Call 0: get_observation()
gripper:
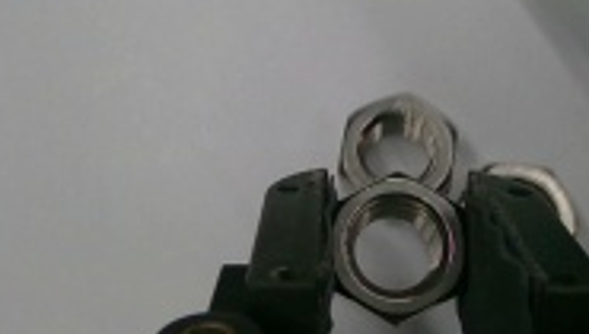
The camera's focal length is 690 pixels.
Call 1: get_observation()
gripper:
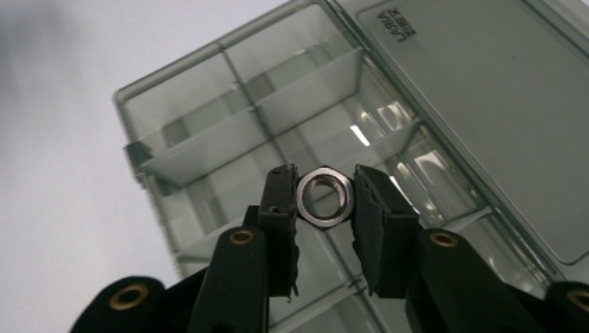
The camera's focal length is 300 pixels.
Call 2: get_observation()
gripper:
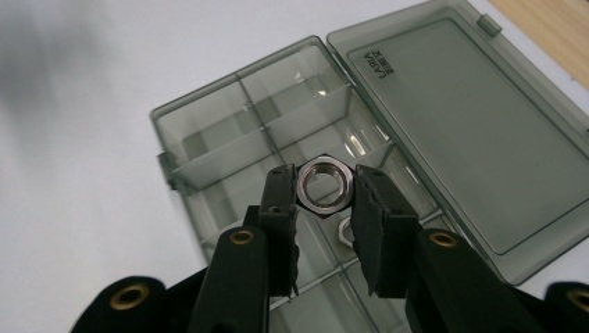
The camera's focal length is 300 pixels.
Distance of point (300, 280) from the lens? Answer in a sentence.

Its depth is about 198mm.

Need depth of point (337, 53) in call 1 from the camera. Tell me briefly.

202mm.

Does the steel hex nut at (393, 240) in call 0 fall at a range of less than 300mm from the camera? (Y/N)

Y.

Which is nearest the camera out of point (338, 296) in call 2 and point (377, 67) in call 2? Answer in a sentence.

Pretty sure it's point (338, 296) in call 2.

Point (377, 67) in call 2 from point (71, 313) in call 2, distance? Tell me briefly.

approx 286mm

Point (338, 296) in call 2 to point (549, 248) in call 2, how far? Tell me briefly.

About 138mm apart.

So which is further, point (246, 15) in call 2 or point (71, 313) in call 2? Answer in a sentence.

I'd go with point (246, 15) in call 2.

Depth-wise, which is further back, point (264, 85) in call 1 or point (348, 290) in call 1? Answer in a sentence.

Point (264, 85) in call 1 is more distant.

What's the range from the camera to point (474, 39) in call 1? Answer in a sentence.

I'd say 192mm.

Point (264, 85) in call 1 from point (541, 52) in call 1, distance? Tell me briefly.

Best guess: 173mm.

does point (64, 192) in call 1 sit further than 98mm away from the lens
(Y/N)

Y.

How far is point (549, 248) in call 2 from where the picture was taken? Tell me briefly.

Roughly 192mm.

